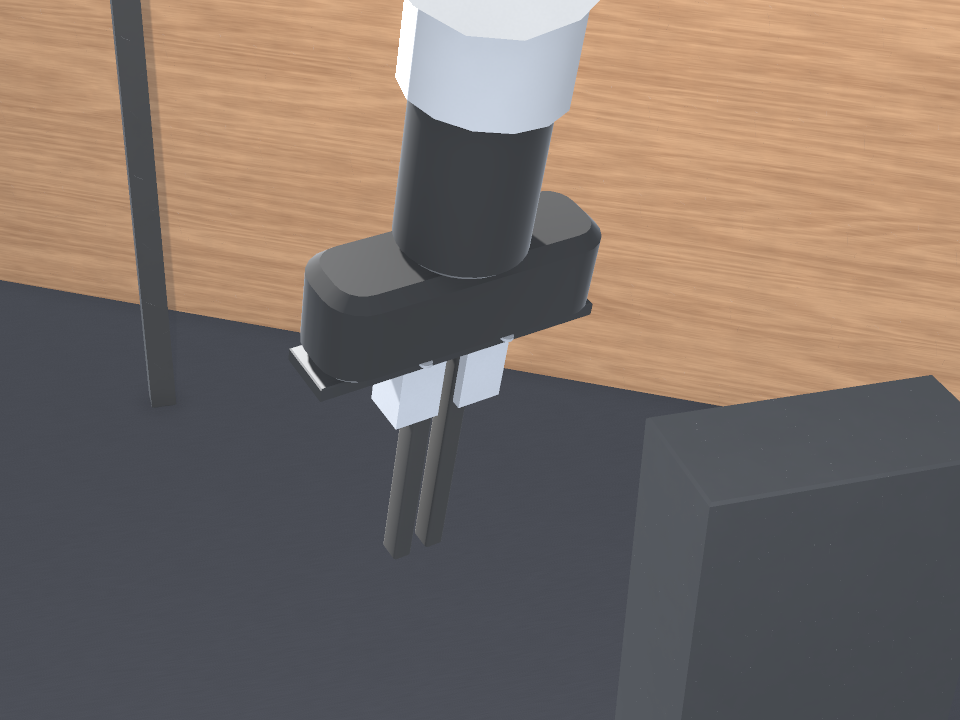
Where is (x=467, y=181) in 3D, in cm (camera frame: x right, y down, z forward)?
(-0.4, -5.5, 47.0)

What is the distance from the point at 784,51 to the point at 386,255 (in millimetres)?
2374

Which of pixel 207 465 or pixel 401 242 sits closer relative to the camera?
pixel 401 242

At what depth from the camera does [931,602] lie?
201.6 centimetres

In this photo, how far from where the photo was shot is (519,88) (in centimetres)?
44.4

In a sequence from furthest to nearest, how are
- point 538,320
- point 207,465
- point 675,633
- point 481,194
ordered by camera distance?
point 207,465 > point 675,633 > point 538,320 > point 481,194

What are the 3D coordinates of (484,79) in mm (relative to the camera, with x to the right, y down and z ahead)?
(1, -82, 441)

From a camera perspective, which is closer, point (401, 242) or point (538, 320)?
point (401, 242)

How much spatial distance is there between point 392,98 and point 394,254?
255.6cm

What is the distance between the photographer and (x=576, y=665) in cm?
246.9

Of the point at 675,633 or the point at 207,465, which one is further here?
the point at 207,465

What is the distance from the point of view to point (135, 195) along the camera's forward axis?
2.833 meters

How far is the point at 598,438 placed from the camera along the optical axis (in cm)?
303.4

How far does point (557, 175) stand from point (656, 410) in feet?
1.745

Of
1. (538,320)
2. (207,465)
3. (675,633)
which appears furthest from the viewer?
(207,465)

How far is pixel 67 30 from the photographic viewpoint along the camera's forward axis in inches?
123.60

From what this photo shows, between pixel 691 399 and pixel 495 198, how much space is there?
8.942 ft

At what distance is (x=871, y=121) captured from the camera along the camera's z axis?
276.3cm

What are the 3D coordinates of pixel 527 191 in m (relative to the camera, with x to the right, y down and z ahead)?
(0.015, -0.054, 0.482)

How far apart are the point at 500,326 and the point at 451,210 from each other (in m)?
0.062

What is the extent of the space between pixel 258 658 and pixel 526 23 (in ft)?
7.096

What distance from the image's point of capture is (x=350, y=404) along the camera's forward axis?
3114 mm

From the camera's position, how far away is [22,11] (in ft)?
10.325
